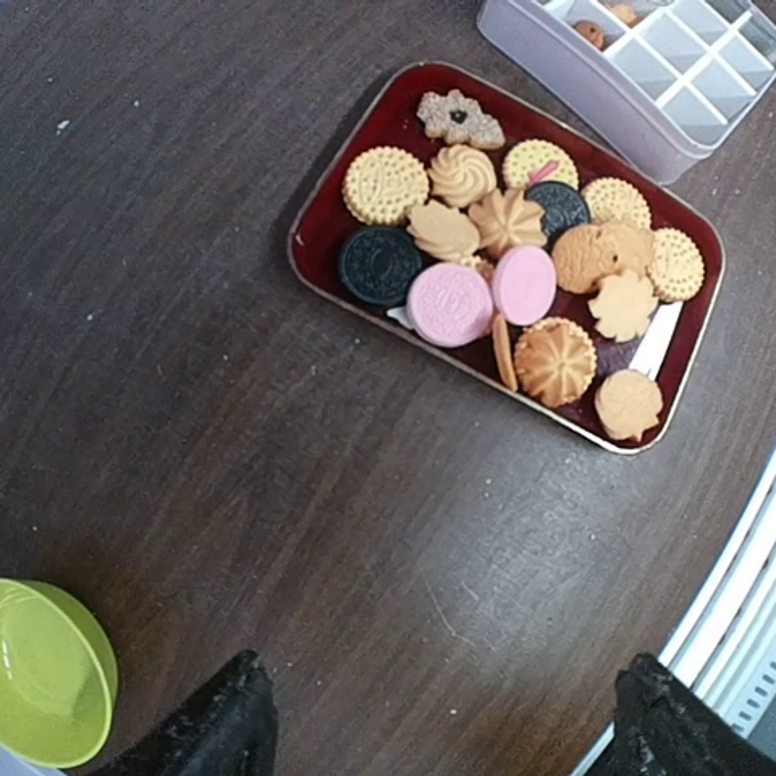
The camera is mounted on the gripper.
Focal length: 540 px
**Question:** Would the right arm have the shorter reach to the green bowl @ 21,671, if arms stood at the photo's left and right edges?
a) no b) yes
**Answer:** a

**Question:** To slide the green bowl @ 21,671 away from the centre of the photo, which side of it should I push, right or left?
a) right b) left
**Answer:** a

